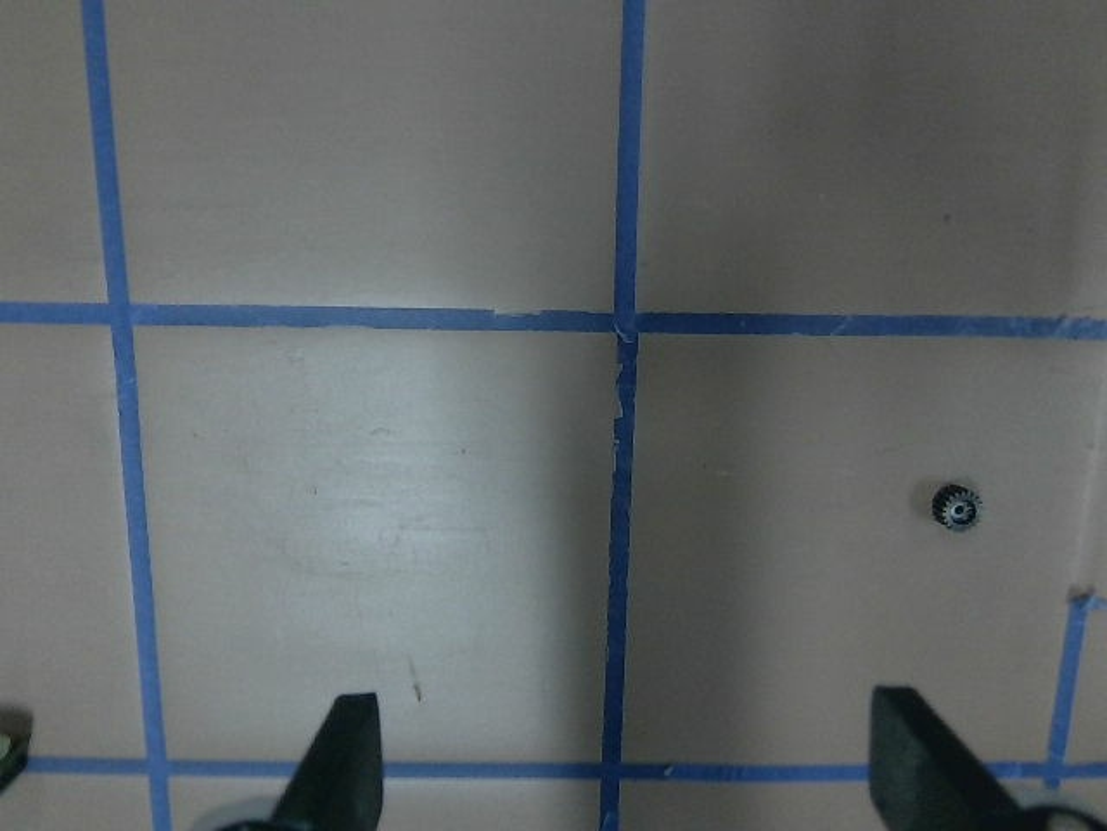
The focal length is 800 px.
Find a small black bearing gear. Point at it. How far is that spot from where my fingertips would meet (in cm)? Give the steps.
Where the fingertips would meet: pixel (620, 706), depth ≈ 16.0 cm
Small black bearing gear: pixel (955, 506), depth ≈ 40.1 cm
Ahead = object depth - fingertip depth = 40.1 - 16.0 = 24.1 cm
Right of the fingertips ≈ 18.6 cm
Down from the fingertips ≈ -1.4 cm
Straight-line distance = sqrt(ahead^2 + right^2 + down^2) = sqrt(24.1^2 + 18.6^2 + (-1.4)^2) = 30.5 cm
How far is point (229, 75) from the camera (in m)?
0.360
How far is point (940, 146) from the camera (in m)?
0.372
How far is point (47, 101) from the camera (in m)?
0.361
